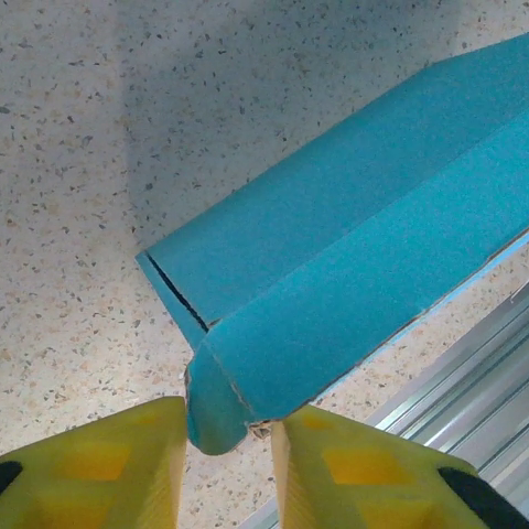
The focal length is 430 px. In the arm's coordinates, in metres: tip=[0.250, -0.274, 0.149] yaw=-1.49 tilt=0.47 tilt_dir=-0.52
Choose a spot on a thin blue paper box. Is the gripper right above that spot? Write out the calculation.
Thin blue paper box: at (400, 231)
Spot straight below the gripper: (228, 421)
Offset right in the picture ≈ 0.037 m
Offset up in the picture ≈ 0.041 m
Picture right, in the arm's axes = (cos(yaw), sin(yaw)) = (cos(-1.49), sin(-1.49)) = (0.081, -0.997)
Picture up, in the arm's axes = (-sin(yaw), cos(yaw)) = (0.997, 0.081)
Move = offset right × picture right + offset up × picture up = 0.037 × (0.081, -0.997) + 0.041 × (0.997, 0.081) = (0.044, -0.034) m
New position = tip + move = (0.250, -0.274) + (0.044, -0.034) = (0.294, -0.308) m
Length of the move = √(0.044² + (-0.034)²) = 0.056 m
Lined up (within 0.02 m)? 0.056 ≥ 0.02, so no
